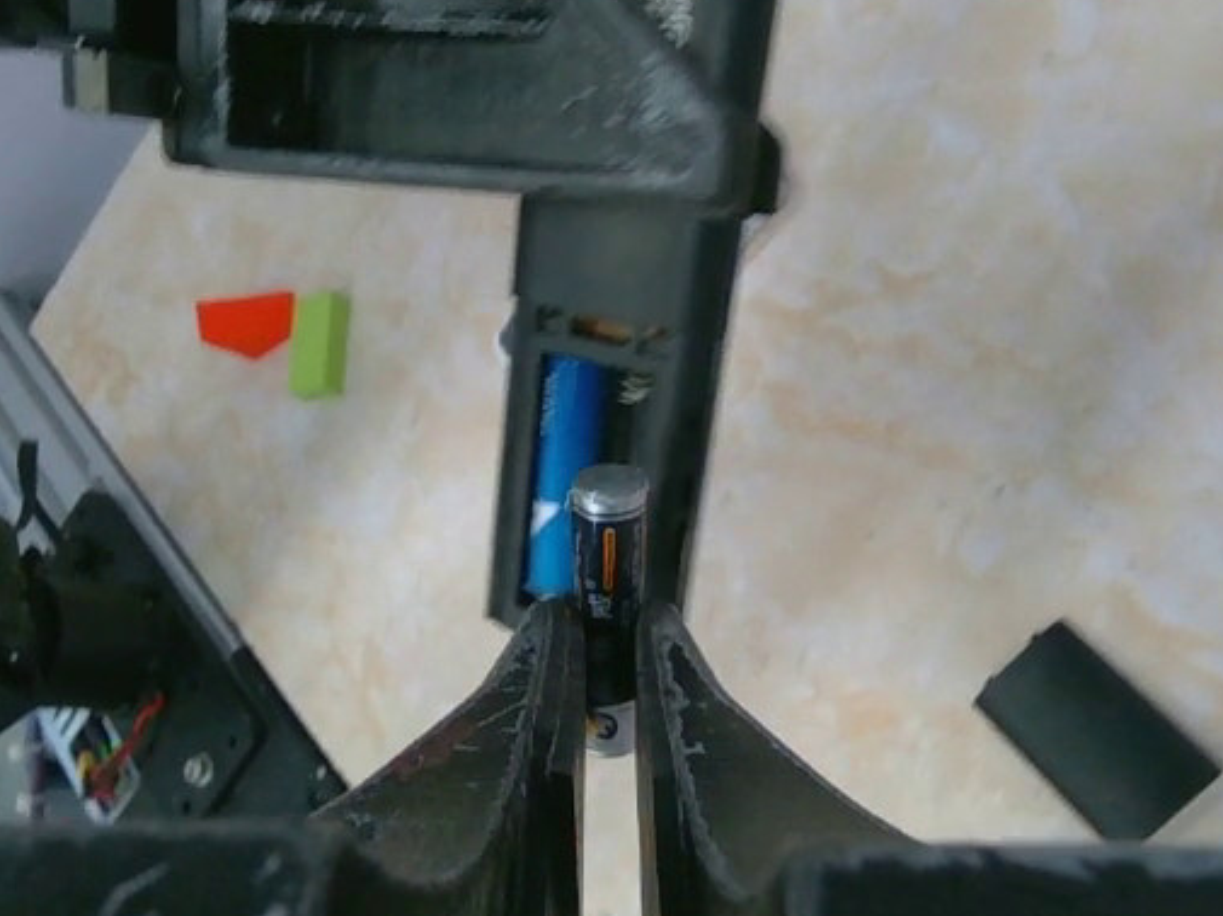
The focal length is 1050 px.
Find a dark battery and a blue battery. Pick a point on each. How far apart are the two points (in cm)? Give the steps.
Dark battery: at (611, 490), depth: about 13.6 cm
Blue battery: at (575, 384), depth: about 17.4 cm
Offset in the image plane: about 1.8 cm
Depth offset = 17.4 - 13.6 = 3.8 cm
Distance = sqrt(offset in the image plane^2 + depth offset^2) = sqrt(1.8^2 + 3.8^2) = 4.2 cm
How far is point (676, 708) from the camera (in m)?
0.100
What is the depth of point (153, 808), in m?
0.498
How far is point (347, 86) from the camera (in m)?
0.164
